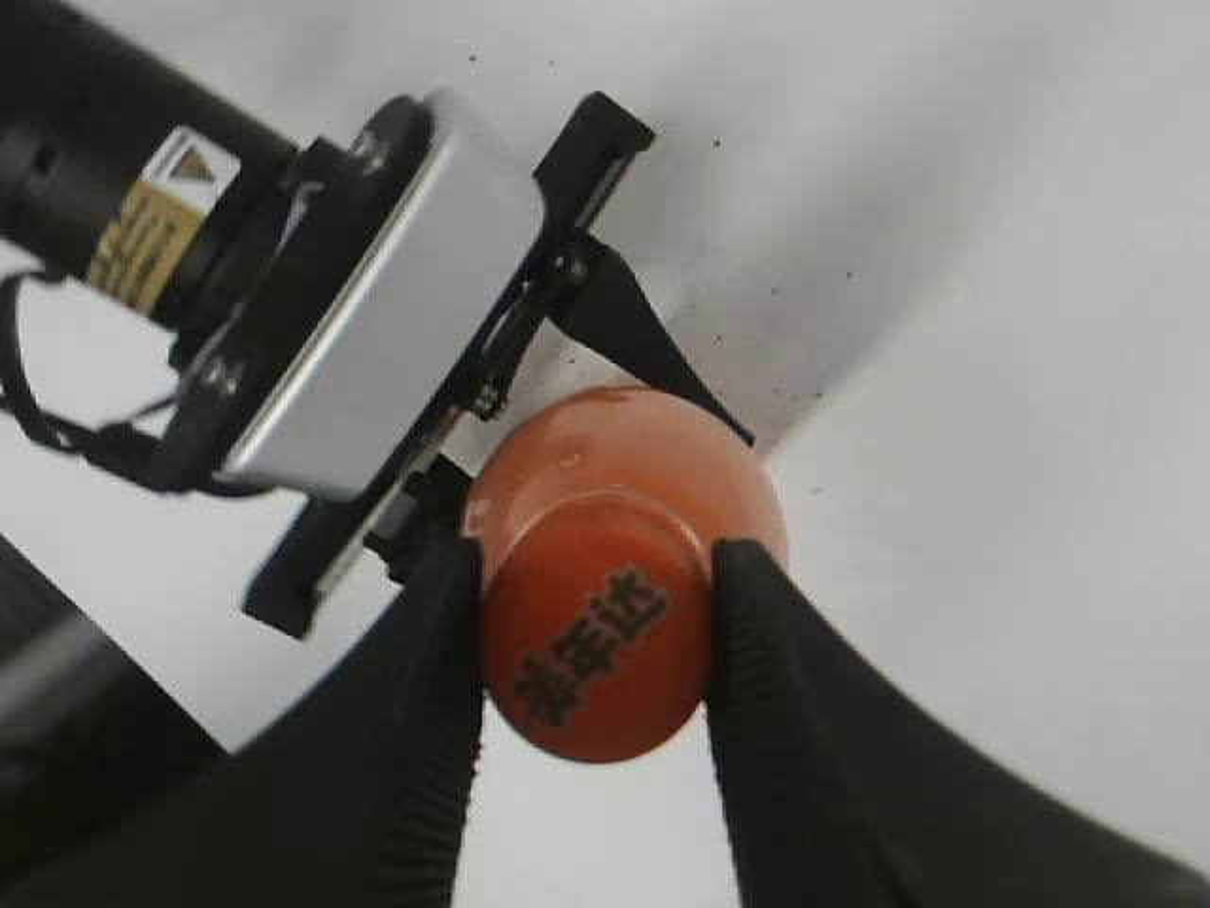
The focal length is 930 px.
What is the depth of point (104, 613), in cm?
37.7
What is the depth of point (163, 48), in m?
0.37
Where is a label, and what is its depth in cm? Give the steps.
Location: (182, 184)
Edge pixels: (113, 296), (209, 140)
Apparent span = √((209 − 113)² + (296 − 140)²) = 183 px
True span ≈ 4.0 cm
Depth = focal length × true span / apparent span = 930 × 4.0 / 183 = 20.3 cm
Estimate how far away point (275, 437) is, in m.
0.14
